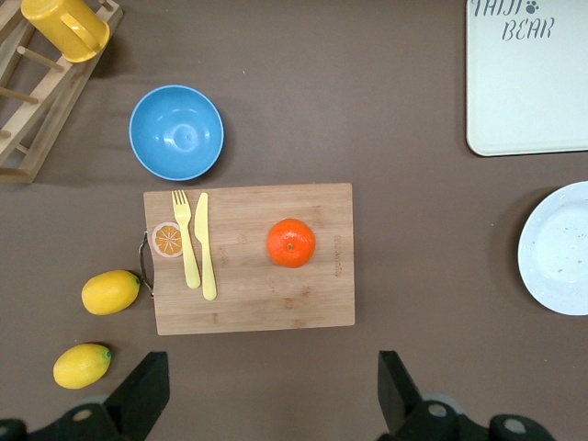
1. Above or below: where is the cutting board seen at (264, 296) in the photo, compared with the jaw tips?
Above.
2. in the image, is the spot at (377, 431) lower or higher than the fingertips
Lower.
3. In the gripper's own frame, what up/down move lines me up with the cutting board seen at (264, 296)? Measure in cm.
Down 9.2 centimetres.
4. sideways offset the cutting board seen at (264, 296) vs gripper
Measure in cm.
Left 4.4 centimetres.
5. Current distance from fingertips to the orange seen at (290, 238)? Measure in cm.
35.5 centimetres.
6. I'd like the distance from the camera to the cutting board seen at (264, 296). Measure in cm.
58.4 centimetres.
